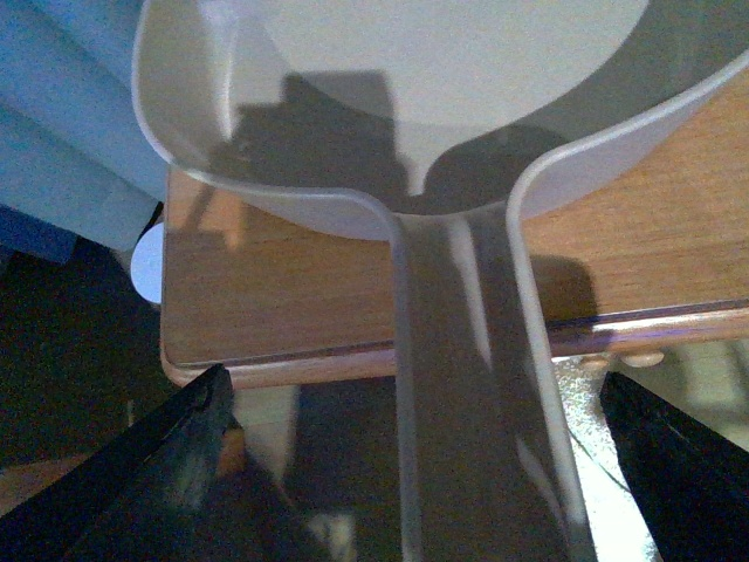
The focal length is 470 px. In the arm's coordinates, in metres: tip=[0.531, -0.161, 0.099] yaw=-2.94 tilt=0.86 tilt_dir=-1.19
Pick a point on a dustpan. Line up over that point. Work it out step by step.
Dustpan: at (386, 95)
Spot straight below the gripper: (414, 386)
Error right in the image: about -0.017 m
Error up in the image: about 0.132 m
Image right, in the arm's axes = (cos(yaw), sin(yaw)) = (cos(-2.94), sin(-2.94)) = (-0.980, -0.200)
Image up, in the arm's axes = (-sin(yaw), cos(yaw)) = (0.200, -0.980)
Move = error right * image right + error up * image up = -0.017 * (-0.980, -0.200) + 0.132 * (0.200, -0.980) = (0.043, -0.126) m
Target = tip + move = (0.531, -0.161) + (0.043, -0.126) = (0.574, -0.287) m
Distance to move = sqrt(0.043^2 + (-0.126)^2) = 0.133 m
Lined up already (within 0.02 m)? 0.133 >= 0.02, so no
